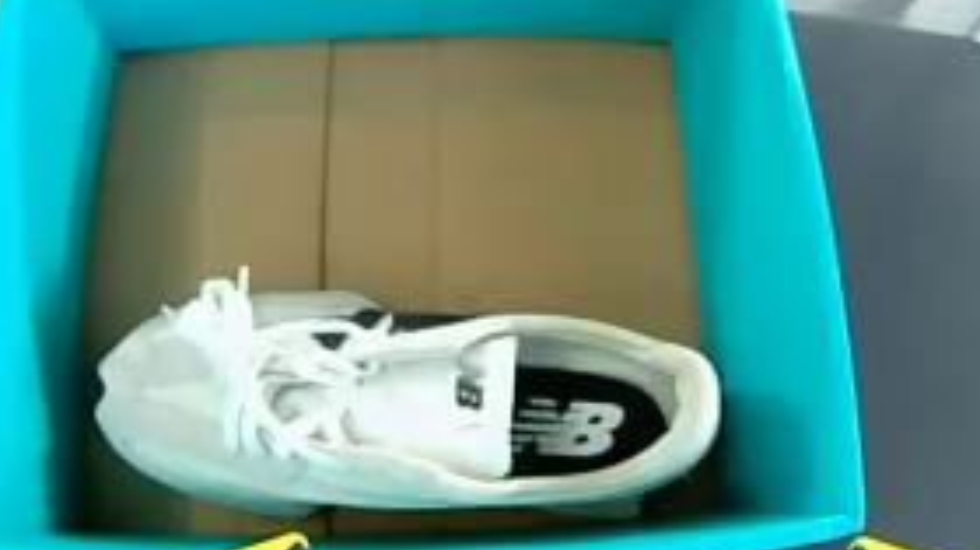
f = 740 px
Determine the physical width of the white shoe. (Unit: centimeters) about 7.2 cm
Could you estimate how far the white shoe is from the camera, in centimeters? about 27.7 cm
